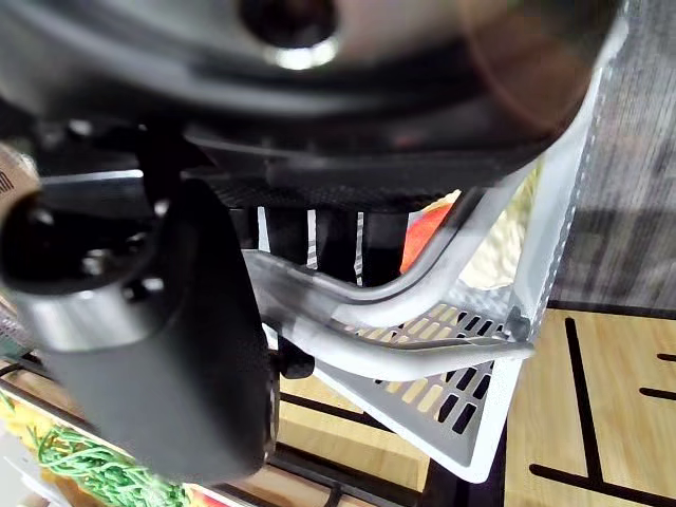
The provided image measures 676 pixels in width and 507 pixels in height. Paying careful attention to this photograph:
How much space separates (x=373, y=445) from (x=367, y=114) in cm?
48.3

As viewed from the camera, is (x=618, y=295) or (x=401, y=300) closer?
(x=401, y=300)

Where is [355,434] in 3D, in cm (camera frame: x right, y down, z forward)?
(1.6, 25.2, 45.5)

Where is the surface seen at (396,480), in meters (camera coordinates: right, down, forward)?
(0.066, 0.281, 0.402)

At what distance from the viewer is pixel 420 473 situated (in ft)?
1.316

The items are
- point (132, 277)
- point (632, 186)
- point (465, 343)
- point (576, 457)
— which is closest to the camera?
point (132, 277)

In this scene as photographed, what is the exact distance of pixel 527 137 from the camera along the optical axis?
0.059 meters

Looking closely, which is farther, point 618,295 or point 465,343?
point 618,295

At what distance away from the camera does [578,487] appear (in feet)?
1.216

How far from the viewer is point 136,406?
0.048m

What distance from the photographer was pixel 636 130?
56.7 cm

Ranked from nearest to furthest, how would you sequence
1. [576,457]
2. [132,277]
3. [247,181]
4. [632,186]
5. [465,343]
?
[132,277] → [247,181] → [465,343] → [576,457] → [632,186]

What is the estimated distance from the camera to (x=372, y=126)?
49mm

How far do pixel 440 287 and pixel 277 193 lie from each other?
44 mm

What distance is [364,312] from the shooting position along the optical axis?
80mm

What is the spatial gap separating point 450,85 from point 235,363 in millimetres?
59

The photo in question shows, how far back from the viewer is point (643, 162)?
0.587 m

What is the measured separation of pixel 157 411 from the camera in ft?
0.163

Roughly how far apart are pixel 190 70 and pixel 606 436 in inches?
22.58

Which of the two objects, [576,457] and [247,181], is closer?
[247,181]

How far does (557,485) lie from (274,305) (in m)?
0.479

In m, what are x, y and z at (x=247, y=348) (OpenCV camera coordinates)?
(-0.019, 0.017, 0.062)

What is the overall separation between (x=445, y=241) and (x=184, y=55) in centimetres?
6.3
